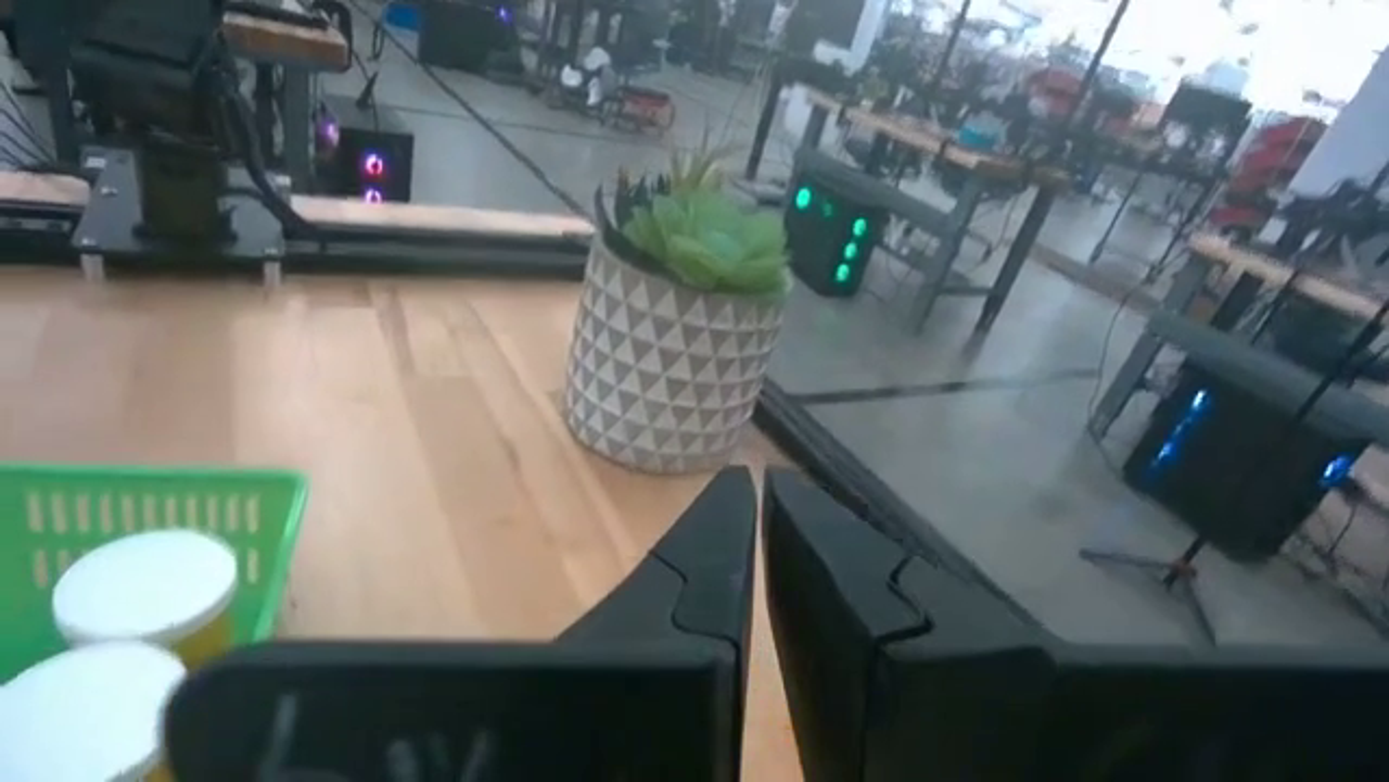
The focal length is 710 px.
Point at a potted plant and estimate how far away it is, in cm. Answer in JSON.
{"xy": [686, 279], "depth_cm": 39.6}
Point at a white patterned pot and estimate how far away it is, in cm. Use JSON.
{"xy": [673, 344], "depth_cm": 40.9}
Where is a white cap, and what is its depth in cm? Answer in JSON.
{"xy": [146, 587], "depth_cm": 22.0}
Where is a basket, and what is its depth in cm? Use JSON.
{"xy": [70, 507], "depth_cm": 26.2}
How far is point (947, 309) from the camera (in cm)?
396.7
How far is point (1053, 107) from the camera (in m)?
3.633
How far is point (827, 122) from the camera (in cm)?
368.2
